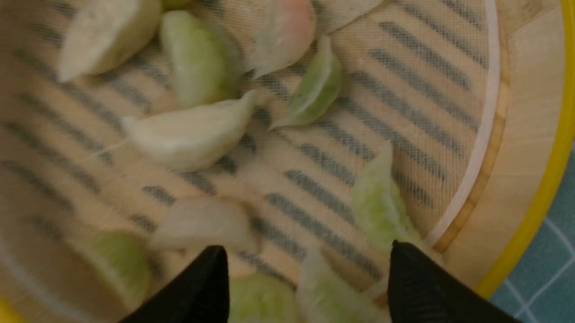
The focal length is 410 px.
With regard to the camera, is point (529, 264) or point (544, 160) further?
point (529, 264)

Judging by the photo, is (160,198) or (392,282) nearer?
(392,282)

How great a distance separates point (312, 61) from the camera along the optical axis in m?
0.19

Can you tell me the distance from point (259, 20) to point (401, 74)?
0.07 m

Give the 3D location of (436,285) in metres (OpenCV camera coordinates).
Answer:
(0.030, 0.025, 0.089)

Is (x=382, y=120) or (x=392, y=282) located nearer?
(x=392, y=282)

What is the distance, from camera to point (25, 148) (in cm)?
18.5

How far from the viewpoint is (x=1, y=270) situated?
0.500 feet

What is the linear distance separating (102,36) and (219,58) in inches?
1.93

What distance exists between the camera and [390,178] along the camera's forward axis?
19.5 centimetres

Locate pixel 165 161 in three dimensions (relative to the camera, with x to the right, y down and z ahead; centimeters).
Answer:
(-5.7, -0.3, 17.8)

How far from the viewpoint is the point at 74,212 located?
0.19 metres

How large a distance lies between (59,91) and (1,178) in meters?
0.05

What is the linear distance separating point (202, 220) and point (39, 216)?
0.233 ft

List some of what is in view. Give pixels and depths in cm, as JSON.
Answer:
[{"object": "pale green dumpling", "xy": [323, 291], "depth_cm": 18.2}]

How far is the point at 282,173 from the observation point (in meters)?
0.20

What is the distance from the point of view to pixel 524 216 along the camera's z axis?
173 millimetres

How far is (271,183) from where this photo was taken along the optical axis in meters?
0.20
